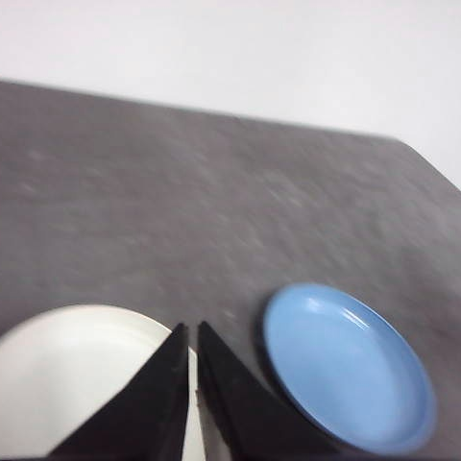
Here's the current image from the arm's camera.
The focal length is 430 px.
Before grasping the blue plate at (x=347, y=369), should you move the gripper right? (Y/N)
Y
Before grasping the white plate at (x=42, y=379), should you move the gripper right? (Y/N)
N
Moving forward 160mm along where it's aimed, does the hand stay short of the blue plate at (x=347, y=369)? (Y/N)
Y
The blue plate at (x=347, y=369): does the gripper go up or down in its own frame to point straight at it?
down
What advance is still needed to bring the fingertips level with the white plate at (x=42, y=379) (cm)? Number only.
19.5
